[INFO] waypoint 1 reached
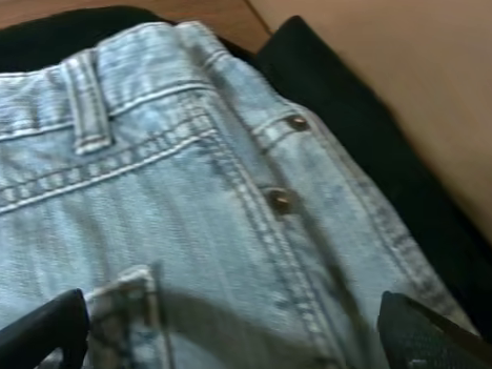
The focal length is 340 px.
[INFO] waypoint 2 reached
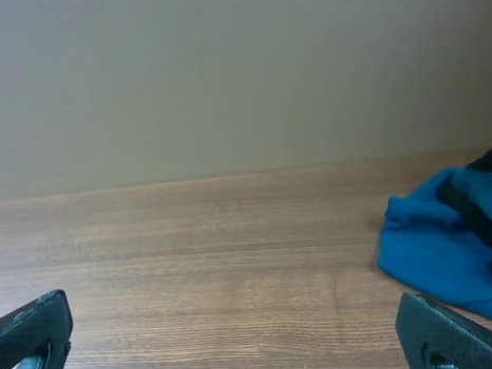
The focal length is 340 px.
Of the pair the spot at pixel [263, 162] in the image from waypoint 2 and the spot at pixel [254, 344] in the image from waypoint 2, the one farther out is the spot at pixel [263, 162] in the image from waypoint 2.
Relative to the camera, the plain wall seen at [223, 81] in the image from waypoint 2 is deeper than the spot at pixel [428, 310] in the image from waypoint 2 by 0.47 meters.
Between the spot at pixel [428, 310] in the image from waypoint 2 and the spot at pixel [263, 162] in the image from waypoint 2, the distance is 0.54 meters.
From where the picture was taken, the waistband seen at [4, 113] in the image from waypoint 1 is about 0.14 meters away.
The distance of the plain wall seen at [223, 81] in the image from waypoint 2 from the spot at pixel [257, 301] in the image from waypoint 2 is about 0.36 meters.
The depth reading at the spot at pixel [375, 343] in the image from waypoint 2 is 0.28 meters.
